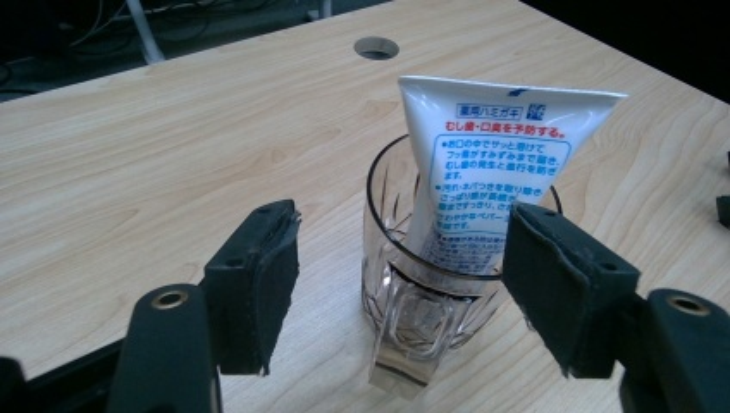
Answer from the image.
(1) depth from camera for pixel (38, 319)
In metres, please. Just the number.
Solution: 0.204
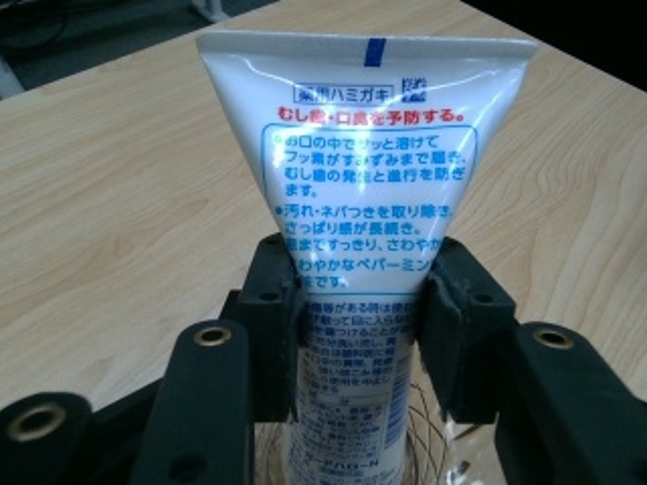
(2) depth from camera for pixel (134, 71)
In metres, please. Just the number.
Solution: 0.351
